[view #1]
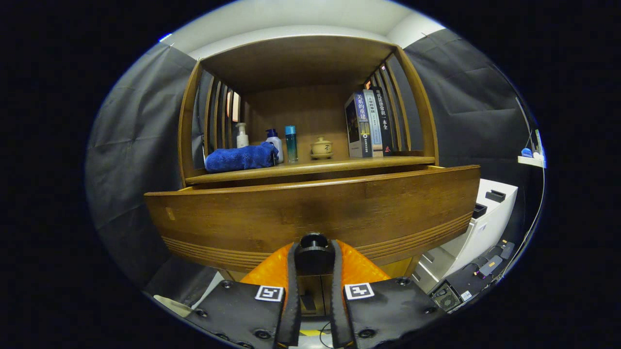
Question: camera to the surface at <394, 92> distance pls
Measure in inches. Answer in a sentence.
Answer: Its depth is about 13.6 inches.

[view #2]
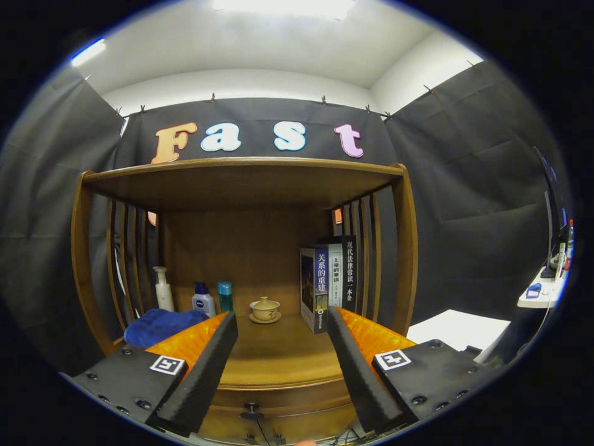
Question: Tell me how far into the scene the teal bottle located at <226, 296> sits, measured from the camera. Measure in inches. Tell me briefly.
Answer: Approximately 18.6 inches.

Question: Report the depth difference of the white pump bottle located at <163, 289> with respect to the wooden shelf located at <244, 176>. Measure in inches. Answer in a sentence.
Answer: It's 5.2 inches farther away.

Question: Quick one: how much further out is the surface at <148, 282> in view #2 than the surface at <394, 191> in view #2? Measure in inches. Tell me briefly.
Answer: Around 3.3 inches deeper.

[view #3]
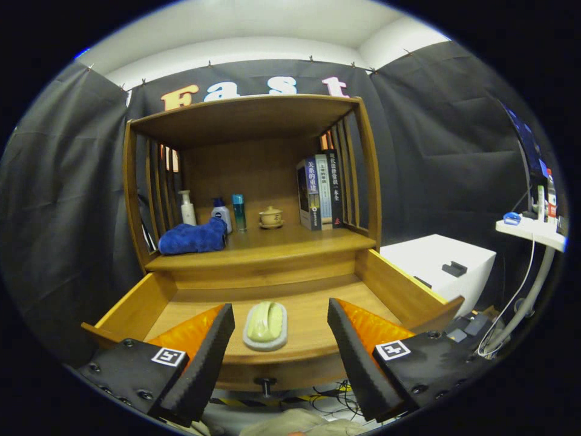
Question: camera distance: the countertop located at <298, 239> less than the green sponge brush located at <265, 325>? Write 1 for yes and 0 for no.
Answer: 0

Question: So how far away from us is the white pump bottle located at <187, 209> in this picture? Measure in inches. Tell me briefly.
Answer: Around 23.7 inches.

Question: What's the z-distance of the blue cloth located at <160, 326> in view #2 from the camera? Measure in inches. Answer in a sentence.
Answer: It's 11.8 inches away.

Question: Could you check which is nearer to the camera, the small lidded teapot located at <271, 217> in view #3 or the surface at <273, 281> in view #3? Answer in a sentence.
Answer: It looks like the surface at <273, 281> in view #3 is nearer.

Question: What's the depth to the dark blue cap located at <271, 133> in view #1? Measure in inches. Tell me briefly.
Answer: 20.7 inches, roughly.

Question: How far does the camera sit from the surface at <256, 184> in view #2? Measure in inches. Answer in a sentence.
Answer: It's roughly 13.4 inches from the lens.

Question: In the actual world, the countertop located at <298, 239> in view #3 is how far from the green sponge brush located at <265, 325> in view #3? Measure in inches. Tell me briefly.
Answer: Just about 10.7 inches.

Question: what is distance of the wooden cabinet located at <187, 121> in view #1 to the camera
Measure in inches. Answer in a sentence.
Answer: The wooden cabinet located at <187, 121> in view #1 sits about 9.7 inches away.

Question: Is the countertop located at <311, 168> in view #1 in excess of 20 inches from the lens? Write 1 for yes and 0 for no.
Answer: 0

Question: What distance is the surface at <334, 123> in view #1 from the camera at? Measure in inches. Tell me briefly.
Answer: Roughly 23.4 inches from the viewpoint.

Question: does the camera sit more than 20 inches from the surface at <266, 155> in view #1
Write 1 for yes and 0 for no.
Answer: 0

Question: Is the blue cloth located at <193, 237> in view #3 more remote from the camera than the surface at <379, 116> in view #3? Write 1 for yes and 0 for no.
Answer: 0

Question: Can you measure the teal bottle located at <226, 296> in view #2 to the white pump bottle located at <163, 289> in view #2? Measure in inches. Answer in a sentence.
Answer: I get 7.1 inches.

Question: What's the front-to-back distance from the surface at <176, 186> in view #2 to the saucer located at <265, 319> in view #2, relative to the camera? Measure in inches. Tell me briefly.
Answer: 7.0 inches, approximately.

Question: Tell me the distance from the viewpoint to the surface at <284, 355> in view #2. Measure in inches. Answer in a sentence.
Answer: I'd estimate 12.9 inches.

